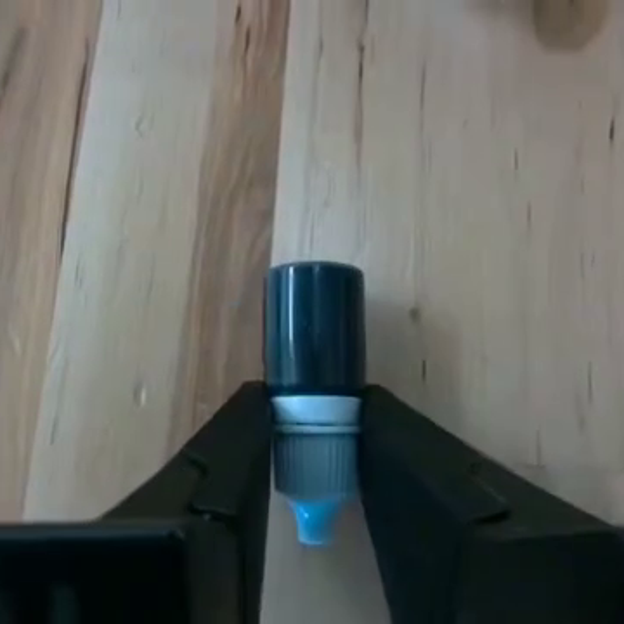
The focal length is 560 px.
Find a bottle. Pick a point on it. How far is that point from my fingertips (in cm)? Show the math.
Where the fingertips would meet: at (324, 415), depth ≈ 11.0 cm
Bottle: at (312, 354), depth ≈ 9.8 cm
Forward = object depth − fingertip depth = 9.8 − 11.0 = -1.2 cm
Right of the fingertips ≈ -0.3 cm
Down from the fingertips ≈ -1.2 cm
Straight-line distance = √(forward² + right² + down²) = √((-1.2)² + (-0.3)² + (-1.2)²) = 1.7 cm
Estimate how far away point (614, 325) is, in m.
0.115
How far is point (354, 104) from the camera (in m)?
0.126
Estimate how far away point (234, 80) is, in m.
0.127
